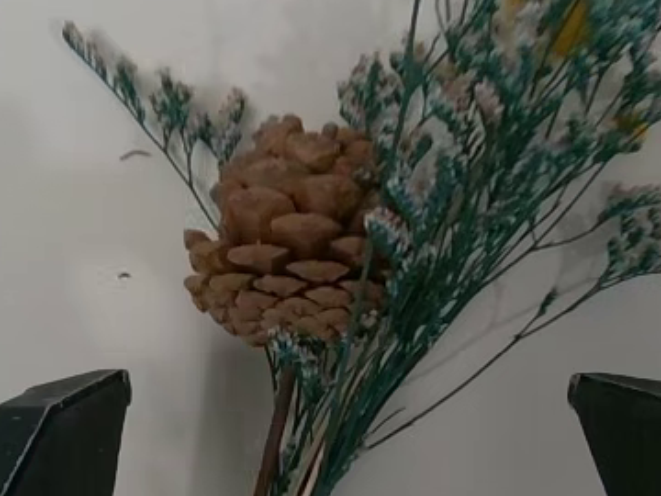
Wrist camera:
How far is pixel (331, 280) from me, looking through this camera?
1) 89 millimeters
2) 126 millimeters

2

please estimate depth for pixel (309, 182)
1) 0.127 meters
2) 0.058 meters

1

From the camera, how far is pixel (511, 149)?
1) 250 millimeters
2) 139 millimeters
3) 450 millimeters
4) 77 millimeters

2

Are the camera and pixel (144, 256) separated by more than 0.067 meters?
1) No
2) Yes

2

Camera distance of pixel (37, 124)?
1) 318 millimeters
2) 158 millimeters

2

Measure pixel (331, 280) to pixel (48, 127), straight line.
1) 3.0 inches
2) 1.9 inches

1

